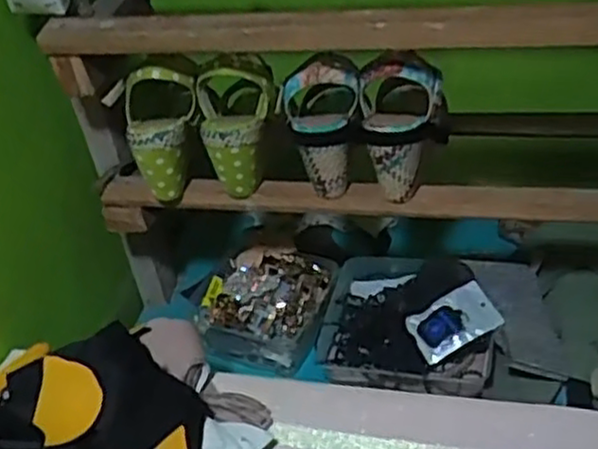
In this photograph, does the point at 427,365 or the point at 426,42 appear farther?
the point at 427,365

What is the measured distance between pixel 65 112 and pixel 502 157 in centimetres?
54.6

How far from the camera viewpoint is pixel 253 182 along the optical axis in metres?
0.794

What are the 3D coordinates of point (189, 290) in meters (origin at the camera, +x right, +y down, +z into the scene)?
(-0.163, 0.099, 1.103)

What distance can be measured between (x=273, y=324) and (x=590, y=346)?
37.6 cm

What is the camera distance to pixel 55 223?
871 millimetres

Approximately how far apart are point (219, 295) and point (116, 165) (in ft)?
0.675

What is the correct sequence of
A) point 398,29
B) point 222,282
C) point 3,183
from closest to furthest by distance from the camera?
1. point 398,29
2. point 3,183
3. point 222,282

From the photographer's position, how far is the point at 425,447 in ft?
2.178

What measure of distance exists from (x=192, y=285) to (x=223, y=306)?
18.3 centimetres

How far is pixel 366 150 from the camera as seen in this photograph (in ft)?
2.370

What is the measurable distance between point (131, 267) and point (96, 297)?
67 millimetres

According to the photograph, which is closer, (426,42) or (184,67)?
(426,42)

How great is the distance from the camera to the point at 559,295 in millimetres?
912

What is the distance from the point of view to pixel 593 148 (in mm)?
904

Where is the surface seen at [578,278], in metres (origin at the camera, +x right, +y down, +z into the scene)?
(0.345, 0.067, 0.913)

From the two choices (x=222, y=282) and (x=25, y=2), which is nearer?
(x=25, y=2)

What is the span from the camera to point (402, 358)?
0.840m

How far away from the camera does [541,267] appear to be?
3.030ft

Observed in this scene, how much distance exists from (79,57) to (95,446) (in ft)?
1.215

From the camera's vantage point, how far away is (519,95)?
93.2cm

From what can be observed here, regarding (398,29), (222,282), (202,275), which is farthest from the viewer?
(202,275)

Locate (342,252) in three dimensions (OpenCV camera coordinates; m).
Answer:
(0.067, 0.044, 1.147)
